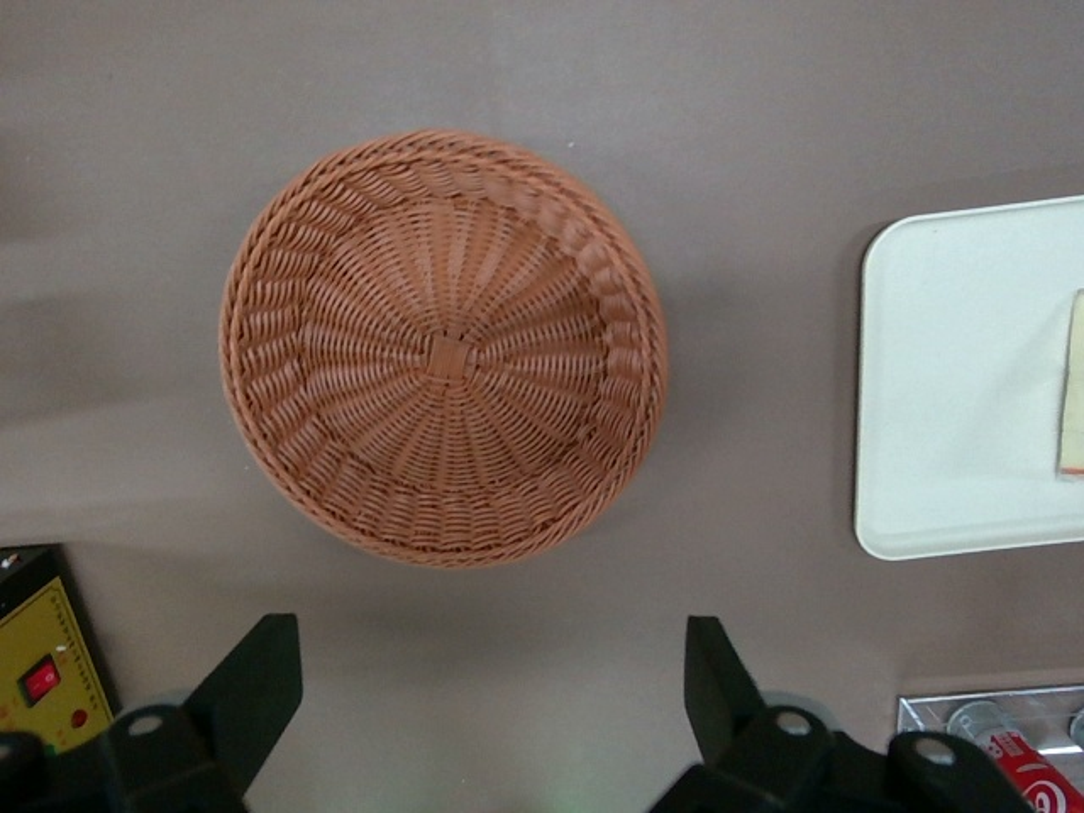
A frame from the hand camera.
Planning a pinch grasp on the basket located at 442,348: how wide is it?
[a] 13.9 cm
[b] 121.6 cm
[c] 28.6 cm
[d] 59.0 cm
[c]
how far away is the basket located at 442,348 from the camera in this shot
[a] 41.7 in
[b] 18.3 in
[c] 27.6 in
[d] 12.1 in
[b]
